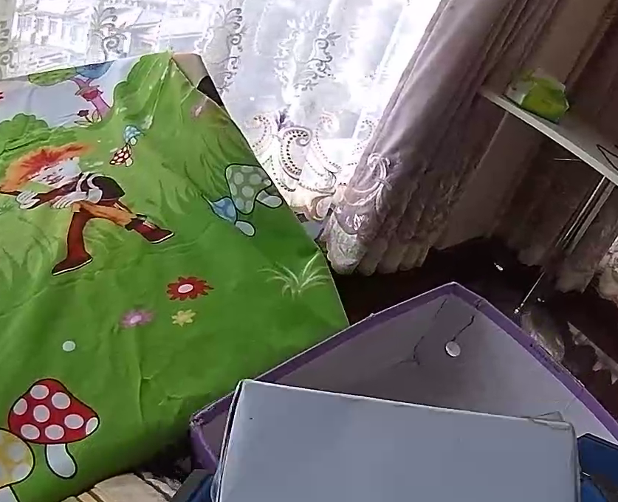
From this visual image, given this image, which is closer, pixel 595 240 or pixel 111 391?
pixel 111 391

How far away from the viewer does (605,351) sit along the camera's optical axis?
1.401 metres

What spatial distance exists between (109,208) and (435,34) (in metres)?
0.831

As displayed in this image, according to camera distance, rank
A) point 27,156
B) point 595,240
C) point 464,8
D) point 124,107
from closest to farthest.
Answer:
point 27,156
point 124,107
point 464,8
point 595,240

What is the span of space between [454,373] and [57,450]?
396 mm

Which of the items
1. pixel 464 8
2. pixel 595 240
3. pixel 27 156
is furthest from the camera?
pixel 595 240

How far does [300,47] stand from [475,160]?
25.66 inches

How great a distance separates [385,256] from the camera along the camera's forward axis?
129.7cm

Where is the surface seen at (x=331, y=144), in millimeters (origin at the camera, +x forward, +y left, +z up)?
(1178, -52, 281)

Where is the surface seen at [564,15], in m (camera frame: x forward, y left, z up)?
(1.055, -0.679, 0.738)

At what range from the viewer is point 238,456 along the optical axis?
0.088 m

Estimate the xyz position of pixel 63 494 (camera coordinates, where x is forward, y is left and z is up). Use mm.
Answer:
(203, 147, -124)

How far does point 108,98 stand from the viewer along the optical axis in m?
0.597

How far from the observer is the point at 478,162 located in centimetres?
130.6

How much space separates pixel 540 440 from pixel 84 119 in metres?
0.650

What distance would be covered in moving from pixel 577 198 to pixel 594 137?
1.312 ft

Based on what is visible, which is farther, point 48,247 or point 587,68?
point 587,68

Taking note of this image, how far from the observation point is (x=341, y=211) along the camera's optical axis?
127.0 centimetres

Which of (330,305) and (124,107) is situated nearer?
(330,305)

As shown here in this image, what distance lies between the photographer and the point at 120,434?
24.3 centimetres

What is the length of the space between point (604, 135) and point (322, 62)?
0.967m

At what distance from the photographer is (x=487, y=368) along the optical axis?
432 mm

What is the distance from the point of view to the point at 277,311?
35.5 centimetres
